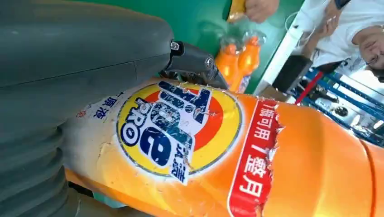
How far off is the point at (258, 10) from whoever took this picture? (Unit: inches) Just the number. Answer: 17.4
